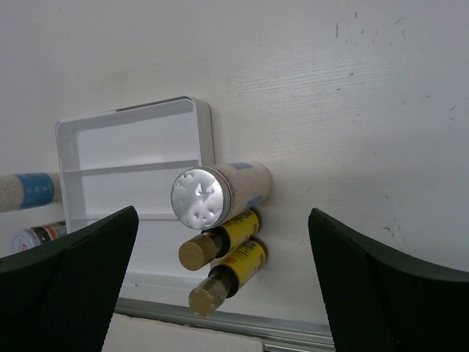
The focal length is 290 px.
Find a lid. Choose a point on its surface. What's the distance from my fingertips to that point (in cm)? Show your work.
Where the fingertips would meet: at (222, 212), depth ~ 14.9 cm
Lid: at (201, 197), depth ~ 25.3 cm
Ahead = object depth - fingertip depth = 25.3 - 14.9 = 10.4 cm
Right of the fingertips ~ -2.3 cm
Down from the fingertips ~ -0.1 cm
Total distance = sqrt(ahead**2 + right**2 + down**2) = sqrt(10.4**2 + (-2.3)**2 + (-0.1)**2) = 10.7 cm
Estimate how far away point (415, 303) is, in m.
0.061
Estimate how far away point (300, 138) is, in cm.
36.2
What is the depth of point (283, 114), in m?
0.368
